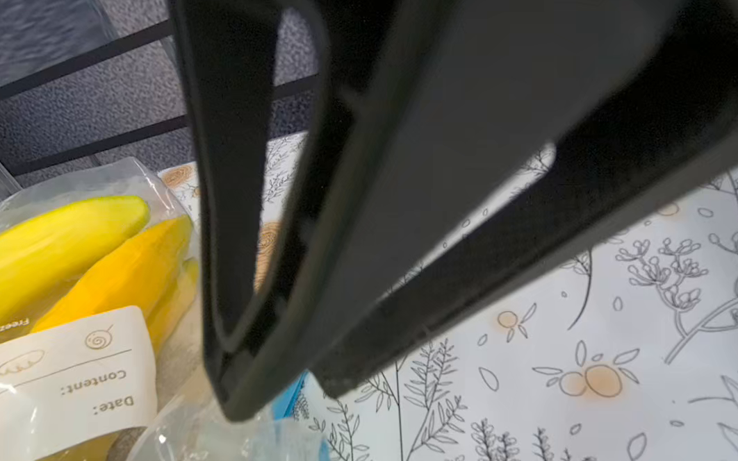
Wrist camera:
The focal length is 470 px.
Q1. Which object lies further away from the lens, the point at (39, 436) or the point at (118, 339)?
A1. the point at (118, 339)

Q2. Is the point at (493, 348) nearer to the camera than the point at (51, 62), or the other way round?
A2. the point at (493, 348)

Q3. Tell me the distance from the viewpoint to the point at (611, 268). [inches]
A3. 8.5 inches

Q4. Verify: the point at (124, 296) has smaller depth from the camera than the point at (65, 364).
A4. no

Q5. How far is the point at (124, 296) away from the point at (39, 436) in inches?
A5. 2.4 inches

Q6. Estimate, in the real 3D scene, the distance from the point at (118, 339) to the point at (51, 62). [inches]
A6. 17.2 inches

